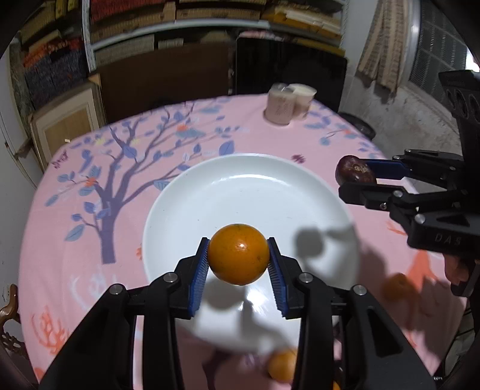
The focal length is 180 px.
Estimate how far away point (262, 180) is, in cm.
27.8
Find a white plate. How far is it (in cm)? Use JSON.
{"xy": [270, 194], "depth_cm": 26.8}
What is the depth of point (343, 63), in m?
1.058
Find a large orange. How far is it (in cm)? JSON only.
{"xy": [239, 253], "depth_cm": 9.6}
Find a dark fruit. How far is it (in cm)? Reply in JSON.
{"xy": [350, 168], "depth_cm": 12.7}
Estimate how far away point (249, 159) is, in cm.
27.8
